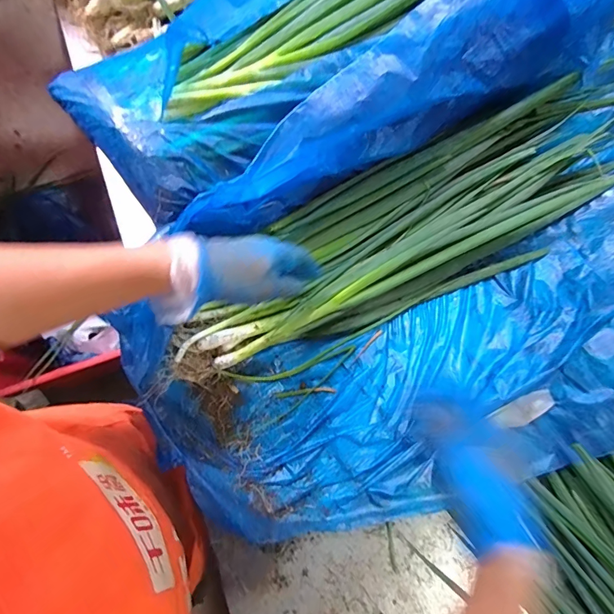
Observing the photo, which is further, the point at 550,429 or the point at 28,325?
the point at 550,429

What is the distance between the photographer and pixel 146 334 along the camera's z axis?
0.45 m

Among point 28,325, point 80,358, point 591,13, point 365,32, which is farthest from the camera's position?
point 80,358

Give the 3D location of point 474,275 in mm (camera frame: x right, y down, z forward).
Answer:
(231, -43, 549)

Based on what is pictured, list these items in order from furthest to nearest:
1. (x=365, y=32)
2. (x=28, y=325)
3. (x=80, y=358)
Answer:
(x=80, y=358), (x=365, y=32), (x=28, y=325)

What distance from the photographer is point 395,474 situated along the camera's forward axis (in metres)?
0.49

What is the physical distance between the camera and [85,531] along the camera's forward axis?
0.23 meters

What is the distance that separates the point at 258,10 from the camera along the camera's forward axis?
1.455ft

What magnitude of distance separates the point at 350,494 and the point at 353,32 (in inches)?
20.37

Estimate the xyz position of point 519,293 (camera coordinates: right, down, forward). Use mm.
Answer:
(289, -18, 540)

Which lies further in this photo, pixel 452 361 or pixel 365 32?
pixel 452 361

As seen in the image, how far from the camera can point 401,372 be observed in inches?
20.61

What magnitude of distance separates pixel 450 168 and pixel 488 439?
34.5 centimetres

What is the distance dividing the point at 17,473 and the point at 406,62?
1.531 feet

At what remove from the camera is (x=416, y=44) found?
41.4 cm

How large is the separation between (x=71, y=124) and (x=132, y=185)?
688 mm

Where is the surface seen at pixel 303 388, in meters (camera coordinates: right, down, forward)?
(-0.004, 0.104, 0.524)

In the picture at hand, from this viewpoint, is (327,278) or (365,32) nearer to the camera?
(365,32)

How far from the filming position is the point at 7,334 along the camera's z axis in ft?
1.04

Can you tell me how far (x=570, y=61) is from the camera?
1.649ft

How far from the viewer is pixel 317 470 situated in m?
0.50

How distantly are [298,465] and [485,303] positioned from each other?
12.78 inches

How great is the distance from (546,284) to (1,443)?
1.942ft
